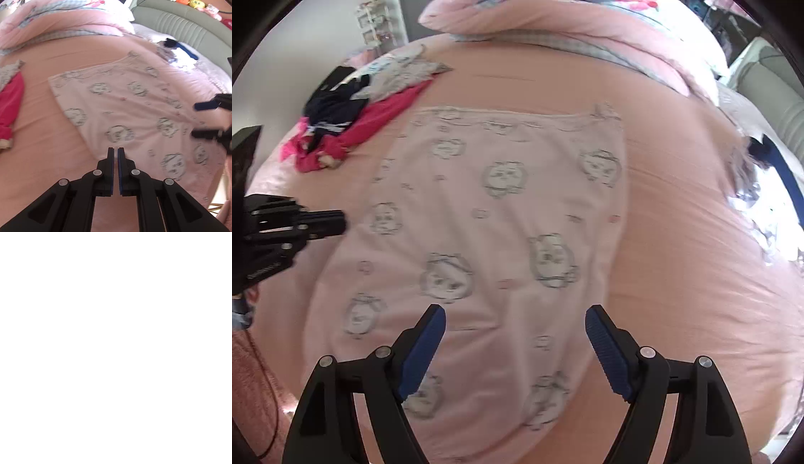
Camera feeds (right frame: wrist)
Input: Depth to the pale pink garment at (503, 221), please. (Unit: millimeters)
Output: 199 mm.
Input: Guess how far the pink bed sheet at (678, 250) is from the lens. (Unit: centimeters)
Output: 19.2 cm.
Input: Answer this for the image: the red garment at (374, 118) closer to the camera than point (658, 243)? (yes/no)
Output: No.
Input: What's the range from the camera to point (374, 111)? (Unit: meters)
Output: 0.293 m.
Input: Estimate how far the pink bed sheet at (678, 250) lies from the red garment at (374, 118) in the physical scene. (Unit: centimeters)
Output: 50.4 cm.
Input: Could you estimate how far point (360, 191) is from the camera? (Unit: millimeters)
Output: 229 mm.
